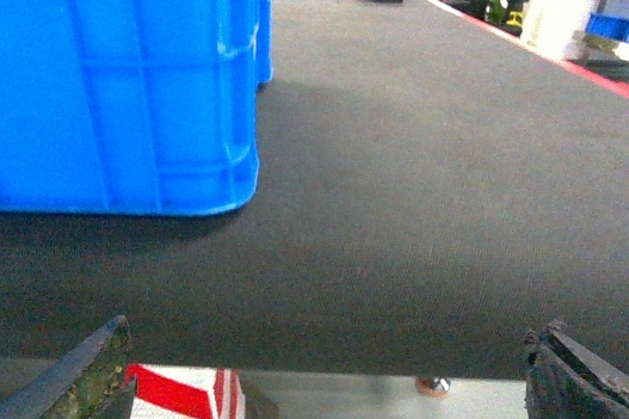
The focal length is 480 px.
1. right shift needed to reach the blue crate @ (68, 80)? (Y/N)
N
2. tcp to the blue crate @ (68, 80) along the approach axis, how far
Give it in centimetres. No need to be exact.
around 15 cm
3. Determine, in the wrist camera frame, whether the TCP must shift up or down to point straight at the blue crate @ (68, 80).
up
